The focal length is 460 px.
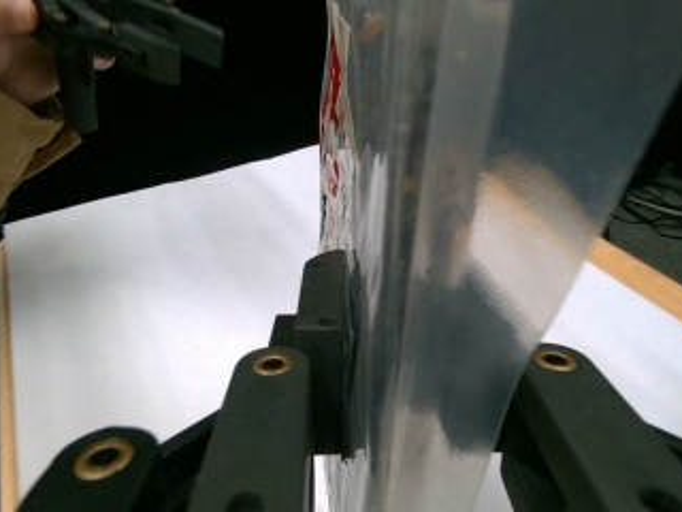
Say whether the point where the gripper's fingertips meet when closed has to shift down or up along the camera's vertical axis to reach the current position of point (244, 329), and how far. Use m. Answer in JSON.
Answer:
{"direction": "down", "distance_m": 0.056}

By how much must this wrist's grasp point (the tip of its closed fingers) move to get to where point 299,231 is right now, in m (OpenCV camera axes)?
(-0.054, -0.033, 0.391)

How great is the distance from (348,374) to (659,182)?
226.4 cm

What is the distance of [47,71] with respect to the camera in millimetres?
338

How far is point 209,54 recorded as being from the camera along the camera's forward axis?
1.036ft

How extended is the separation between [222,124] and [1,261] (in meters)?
0.627

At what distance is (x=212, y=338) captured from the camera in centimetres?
38.6

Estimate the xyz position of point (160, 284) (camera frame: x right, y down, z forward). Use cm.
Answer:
(-16.9, 2.7, 43.7)

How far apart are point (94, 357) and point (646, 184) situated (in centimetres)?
213.1

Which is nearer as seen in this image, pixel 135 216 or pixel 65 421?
pixel 65 421

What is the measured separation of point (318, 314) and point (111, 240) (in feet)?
1.541

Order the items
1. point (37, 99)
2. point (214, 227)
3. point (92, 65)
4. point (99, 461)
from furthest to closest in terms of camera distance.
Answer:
point (214, 227) > point (37, 99) > point (92, 65) > point (99, 461)

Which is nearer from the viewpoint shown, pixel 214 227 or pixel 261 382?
pixel 261 382

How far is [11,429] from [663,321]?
52.3cm

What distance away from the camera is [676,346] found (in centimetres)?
37.7

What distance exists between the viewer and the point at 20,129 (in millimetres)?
349

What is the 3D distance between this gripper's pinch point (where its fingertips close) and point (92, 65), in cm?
30.8

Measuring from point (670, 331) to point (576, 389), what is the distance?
40.7 centimetres

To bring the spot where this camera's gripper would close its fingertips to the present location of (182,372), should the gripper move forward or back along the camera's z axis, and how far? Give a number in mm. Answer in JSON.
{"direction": "forward", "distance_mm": 248}

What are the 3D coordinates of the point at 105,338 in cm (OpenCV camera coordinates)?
(-19.7, 6.9, 38.7)

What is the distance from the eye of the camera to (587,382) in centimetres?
7.0

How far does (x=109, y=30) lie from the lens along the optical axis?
0.900 feet

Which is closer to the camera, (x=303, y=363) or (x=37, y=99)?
(x=303, y=363)

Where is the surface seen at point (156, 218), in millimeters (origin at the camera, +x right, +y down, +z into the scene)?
(-207, -42, 521)

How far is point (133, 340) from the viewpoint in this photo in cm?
38.4

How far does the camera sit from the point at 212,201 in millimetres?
548

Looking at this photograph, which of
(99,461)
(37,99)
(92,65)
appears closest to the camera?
(99,461)
